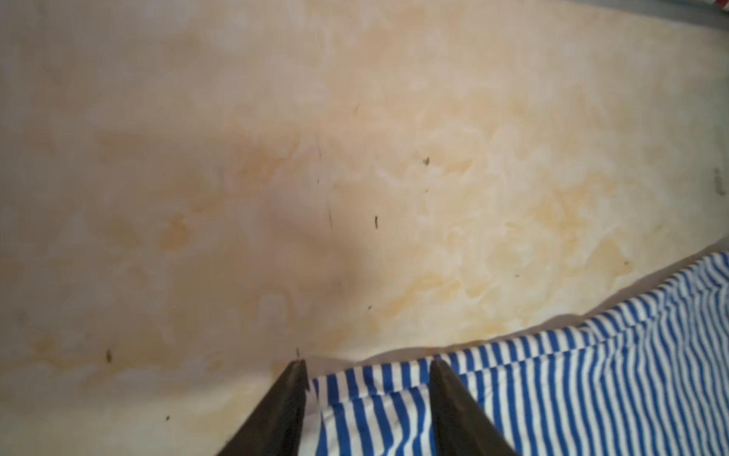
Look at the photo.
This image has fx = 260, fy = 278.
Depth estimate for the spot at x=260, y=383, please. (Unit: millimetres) 119 millimetres.
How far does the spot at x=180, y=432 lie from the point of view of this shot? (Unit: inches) 4.3 inches.
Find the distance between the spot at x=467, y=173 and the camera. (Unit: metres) 0.162 metres.
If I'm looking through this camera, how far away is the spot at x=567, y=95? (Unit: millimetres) 193 millimetres.
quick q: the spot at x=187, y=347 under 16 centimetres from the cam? Yep.
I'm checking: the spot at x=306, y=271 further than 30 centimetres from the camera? Nope.
